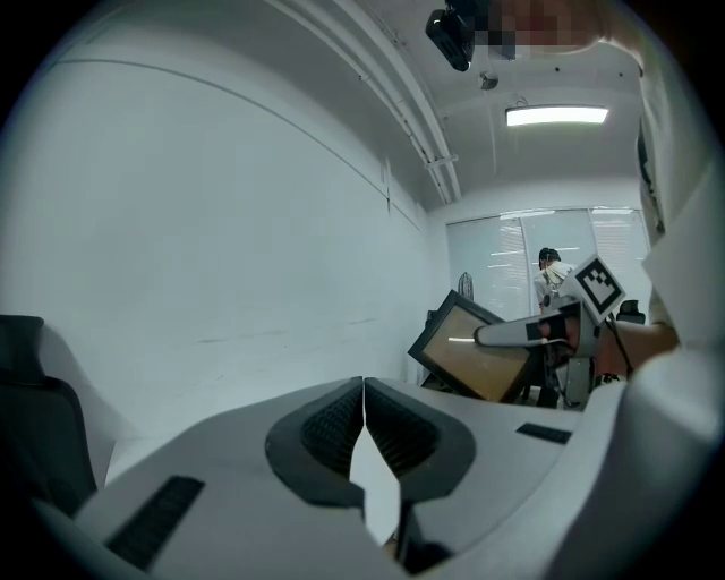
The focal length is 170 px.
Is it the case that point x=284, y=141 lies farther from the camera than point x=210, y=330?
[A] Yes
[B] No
A
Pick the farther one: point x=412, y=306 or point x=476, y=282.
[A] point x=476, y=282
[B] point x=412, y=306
A
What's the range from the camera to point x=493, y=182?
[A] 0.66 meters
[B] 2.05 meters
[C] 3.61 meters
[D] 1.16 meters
B
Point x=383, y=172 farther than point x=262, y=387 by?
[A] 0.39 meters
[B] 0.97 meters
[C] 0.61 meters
B
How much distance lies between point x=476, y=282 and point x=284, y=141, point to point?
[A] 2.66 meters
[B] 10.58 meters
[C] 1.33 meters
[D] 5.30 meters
A
